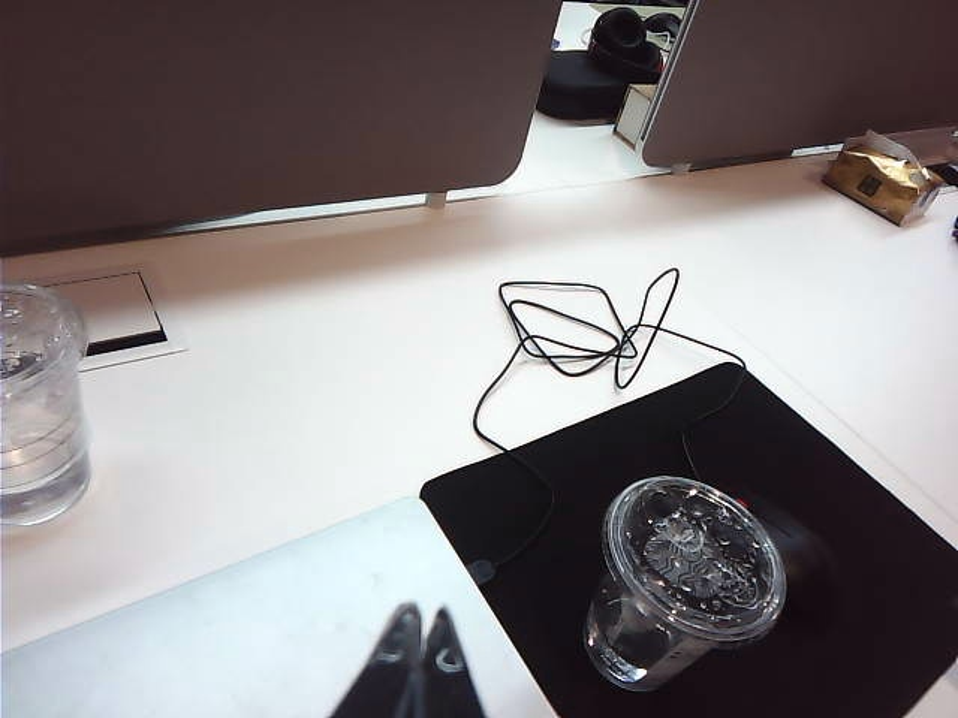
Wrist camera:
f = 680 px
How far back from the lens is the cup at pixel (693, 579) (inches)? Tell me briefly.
Estimated at 13.6 inches.
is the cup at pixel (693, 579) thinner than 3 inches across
No.
